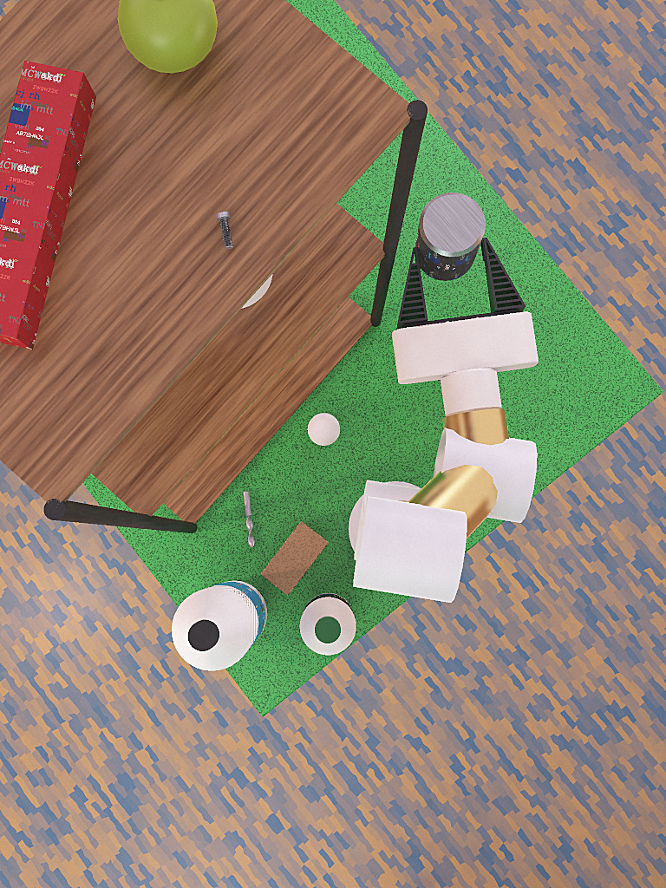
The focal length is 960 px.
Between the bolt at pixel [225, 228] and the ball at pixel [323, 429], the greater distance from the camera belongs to the ball.
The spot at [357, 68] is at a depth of 68 centimetres.
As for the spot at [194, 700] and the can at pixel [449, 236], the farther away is the spot at [194, 700].
